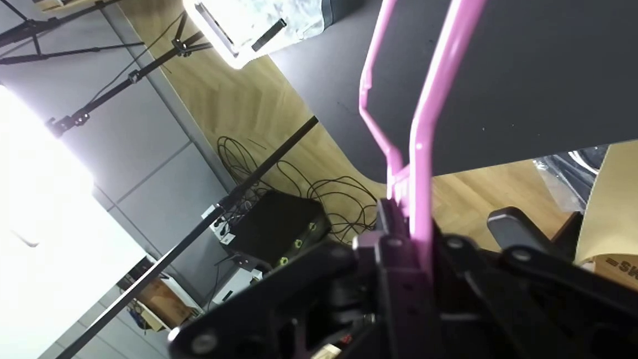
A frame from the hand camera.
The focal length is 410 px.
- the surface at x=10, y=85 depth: 1.948 m
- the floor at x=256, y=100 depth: 2.139 m
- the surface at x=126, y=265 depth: 2.740 m
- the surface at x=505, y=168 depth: 1.450 m
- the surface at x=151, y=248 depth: 2.615 m
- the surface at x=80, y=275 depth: 2.550 m
